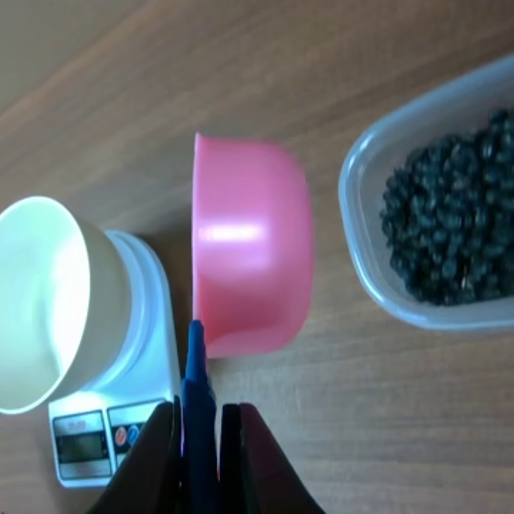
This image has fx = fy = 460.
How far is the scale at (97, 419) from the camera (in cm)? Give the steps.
Real size ≈ 20.8 cm
Edge pixels: (84, 486), (159, 260)
Apparent size = √((159 − 84)² + (486 − 260)²) = 238 px
Distance = focal length × real size / apparent size = 460 × 20.8 / 238 = 40.2 cm
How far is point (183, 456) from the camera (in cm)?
7.8
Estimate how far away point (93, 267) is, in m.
0.323
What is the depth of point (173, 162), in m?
0.433
